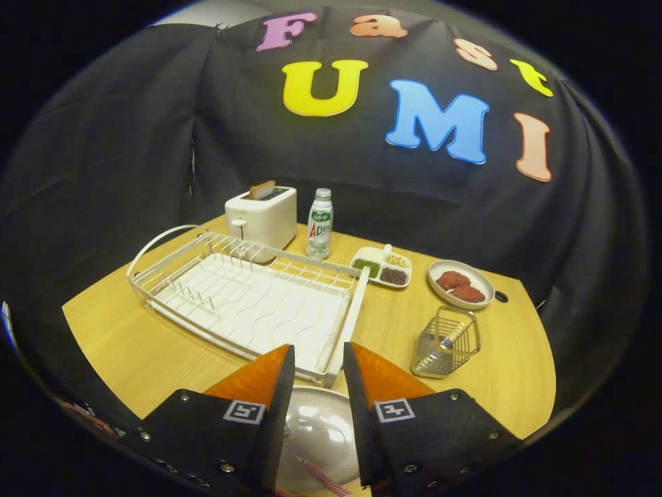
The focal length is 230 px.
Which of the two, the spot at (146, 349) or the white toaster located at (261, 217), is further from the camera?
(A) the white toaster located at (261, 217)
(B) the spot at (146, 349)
A
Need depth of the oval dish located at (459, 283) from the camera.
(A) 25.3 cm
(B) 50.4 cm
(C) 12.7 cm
B
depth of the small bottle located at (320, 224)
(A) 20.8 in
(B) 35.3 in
A
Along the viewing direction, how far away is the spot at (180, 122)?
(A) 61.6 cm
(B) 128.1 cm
A
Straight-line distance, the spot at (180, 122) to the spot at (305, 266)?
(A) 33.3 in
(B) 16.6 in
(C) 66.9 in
A
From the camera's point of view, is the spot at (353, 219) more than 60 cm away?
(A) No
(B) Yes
B
